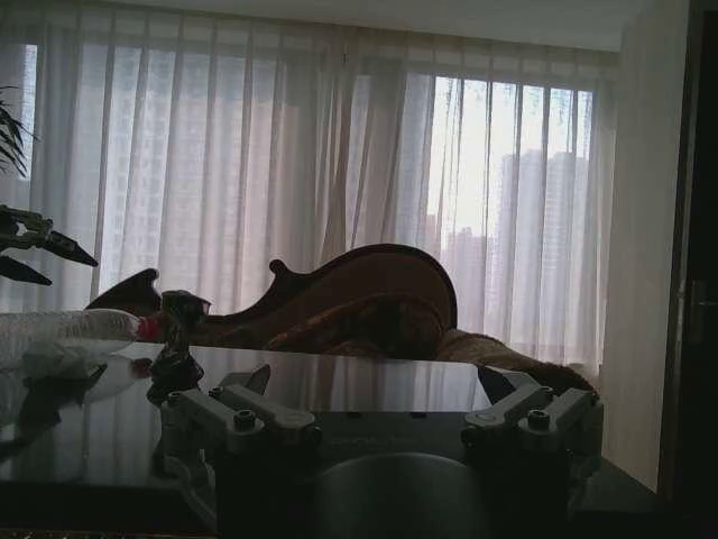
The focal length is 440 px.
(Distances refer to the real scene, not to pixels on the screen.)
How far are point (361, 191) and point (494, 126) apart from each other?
2.901 feet

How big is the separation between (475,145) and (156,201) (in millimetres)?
1868

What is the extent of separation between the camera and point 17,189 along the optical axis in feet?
7.958

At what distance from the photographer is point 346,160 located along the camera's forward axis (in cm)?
253.0

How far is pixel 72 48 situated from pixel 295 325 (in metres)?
2.079

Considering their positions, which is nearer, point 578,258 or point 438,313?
point 438,313

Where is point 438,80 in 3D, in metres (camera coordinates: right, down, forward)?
(0.499, -1.141, 2.597)

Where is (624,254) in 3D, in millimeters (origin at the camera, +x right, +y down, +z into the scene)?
(1246, -84, 2010)

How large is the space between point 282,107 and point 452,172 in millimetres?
1058

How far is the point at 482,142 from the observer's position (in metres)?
2.597

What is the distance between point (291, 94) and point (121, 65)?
96.2 centimetres

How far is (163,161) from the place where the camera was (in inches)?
97.21

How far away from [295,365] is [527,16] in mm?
2262

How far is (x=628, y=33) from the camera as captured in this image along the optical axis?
82.08 inches

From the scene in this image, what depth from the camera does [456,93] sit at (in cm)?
260.0

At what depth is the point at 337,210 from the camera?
251.6 centimetres

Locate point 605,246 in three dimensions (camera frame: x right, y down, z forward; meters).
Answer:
(1.525, -0.158, 2.651)

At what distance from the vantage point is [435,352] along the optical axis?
5.329 feet

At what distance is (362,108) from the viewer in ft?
8.416

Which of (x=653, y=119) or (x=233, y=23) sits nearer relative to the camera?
(x=653, y=119)

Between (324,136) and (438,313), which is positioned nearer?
(438,313)
